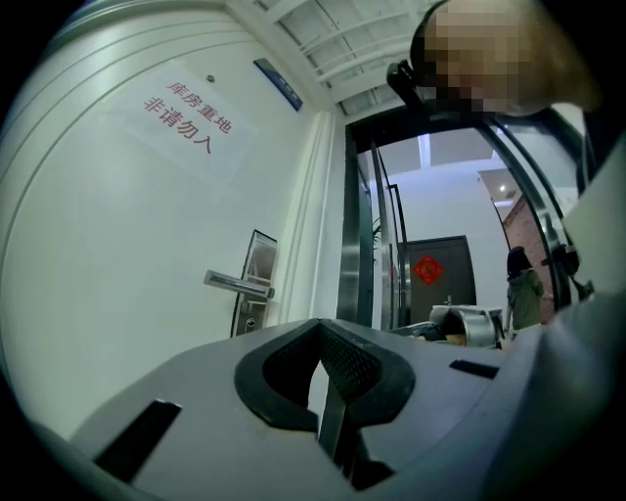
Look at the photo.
(1) How far away from the viewer does the spot at pixel (444, 281) sit?
Solution: The spot at pixel (444, 281) sits 2.023 metres from the camera.
(2) So how far away from us is the spot at pixel (427, 304) in this picture?
Solution: The distance between the lens and the spot at pixel (427, 304) is 2.059 metres.
(3) What's the as-the-crow-flies distance from the spot at pixel (305, 221) to the spot at pixel (403, 186)?
Solution: Taking depth into account, the spot at pixel (305, 221) and the spot at pixel (403, 186) are 3.293 metres apart.
(4) Could you figure out which of the spot at pixel (190, 212) and the spot at pixel (305, 221) is farther away?
Solution: Given the spot at pixel (190, 212) and the spot at pixel (305, 221), the farther one from the lens is the spot at pixel (305, 221).
